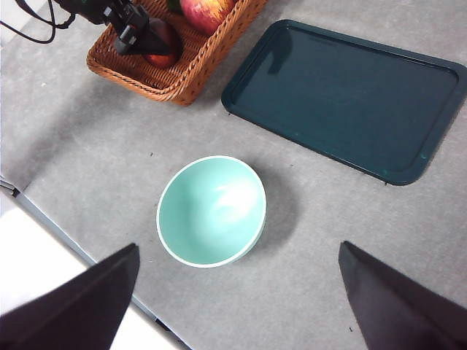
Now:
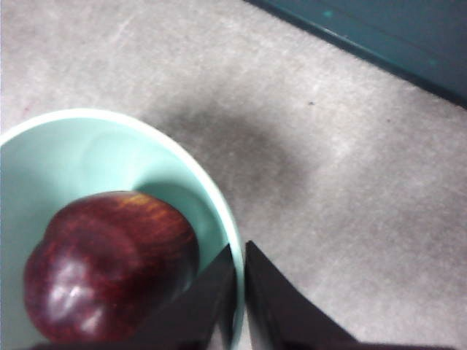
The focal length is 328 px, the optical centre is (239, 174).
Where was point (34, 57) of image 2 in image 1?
[176, 149]
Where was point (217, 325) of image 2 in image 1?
on the gripper
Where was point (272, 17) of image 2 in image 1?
[277, 135]
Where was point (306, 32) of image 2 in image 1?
[289, 140]
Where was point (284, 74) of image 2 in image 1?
[281, 155]
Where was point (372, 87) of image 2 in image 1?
[314, 159]
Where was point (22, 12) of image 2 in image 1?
[172, 132]
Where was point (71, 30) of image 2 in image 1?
[194, 139]
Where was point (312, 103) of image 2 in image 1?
[292, 165]
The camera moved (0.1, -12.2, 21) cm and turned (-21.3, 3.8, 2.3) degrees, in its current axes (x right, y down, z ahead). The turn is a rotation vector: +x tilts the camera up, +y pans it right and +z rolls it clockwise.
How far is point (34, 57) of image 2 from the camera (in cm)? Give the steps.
In image 1: (176, 149)
Lens distortion: small
Without the rotation = (176, 149) rotated by (21.3, -3.8, -2.3) degrees = (141, 18)
Parallax in x = 141 - 34 = 107 px
Pixels from centre = 141 - 239 = -98 px
Depth = (focal length * move right - pixels from centre * move ahead) / parallax = (328 * 0.1 - (-98) * 21) / 107 = (32.8 - (-2058)) / 107 = 2090.8 / 107 = 19.5 cm
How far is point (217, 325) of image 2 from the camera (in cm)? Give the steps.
In image 1: it moves with the camera, so can't triangulate
Depth by eye ~ 7.7 cm
